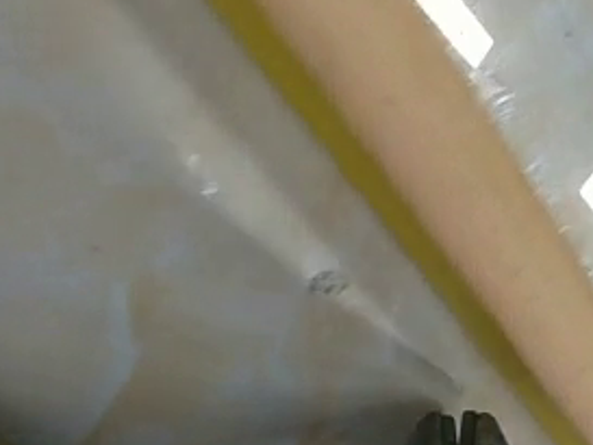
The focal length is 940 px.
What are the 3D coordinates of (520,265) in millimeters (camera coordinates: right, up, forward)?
(35, -7, 142)

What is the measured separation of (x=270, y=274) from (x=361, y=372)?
0.022 m

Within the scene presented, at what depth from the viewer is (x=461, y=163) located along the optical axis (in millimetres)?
132

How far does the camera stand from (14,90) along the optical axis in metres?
0.111

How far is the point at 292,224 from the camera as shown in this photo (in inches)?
5.03

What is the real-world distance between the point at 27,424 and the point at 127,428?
12 mm

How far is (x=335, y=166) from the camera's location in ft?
0.419

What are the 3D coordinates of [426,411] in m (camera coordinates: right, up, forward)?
(0.021, -0.030, 0.146)

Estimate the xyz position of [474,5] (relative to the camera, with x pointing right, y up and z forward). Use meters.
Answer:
(0.025, 0.029, 0.129)

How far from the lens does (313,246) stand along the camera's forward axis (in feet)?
0.427

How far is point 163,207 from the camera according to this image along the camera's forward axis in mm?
121

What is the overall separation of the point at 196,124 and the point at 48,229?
0.021m

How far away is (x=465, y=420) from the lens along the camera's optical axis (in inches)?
5.49

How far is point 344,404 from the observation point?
0.139 m

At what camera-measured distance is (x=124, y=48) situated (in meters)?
0.114
